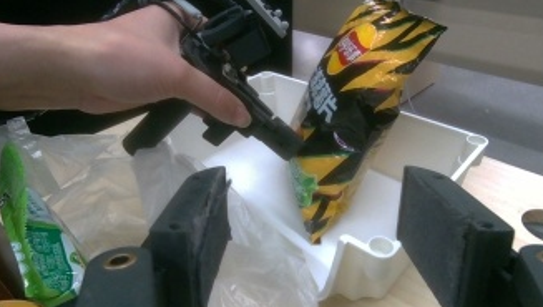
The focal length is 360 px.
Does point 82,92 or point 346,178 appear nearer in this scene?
point 82,92

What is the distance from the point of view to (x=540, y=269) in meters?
0.059

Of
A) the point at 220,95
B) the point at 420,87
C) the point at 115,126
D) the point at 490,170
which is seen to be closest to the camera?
the point at 220,95

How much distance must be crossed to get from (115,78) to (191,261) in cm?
17.9

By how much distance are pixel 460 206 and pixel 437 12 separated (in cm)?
158.2

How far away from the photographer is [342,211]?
35.3 centimetres

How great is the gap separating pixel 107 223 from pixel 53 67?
7.54 inches

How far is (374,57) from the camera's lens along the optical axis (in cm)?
28.8

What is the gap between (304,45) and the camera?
2592mm

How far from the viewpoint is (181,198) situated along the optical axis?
0.085 meters

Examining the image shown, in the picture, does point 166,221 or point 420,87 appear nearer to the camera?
point 166,221

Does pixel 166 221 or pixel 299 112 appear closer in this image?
pixel 166 221

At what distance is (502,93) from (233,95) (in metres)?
2.112

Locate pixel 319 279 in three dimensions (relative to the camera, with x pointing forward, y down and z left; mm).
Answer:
(309, 110, -42)

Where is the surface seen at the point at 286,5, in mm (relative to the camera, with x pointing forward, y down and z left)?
(1309, -526, -55)

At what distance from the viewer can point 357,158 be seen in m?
0.310

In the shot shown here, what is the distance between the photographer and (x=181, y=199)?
0.083m

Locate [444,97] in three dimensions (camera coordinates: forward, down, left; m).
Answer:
(1.921, -0.302, -0.929)

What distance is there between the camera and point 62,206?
312 millimetres

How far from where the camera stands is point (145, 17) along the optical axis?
0.800 feet

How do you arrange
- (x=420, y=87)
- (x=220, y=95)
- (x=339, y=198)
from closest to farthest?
(x=220, y=95) → (x=339, y=198) → (x=420, y=87)

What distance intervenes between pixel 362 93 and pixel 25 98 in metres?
0.224

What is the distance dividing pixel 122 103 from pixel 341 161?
0.588 feet
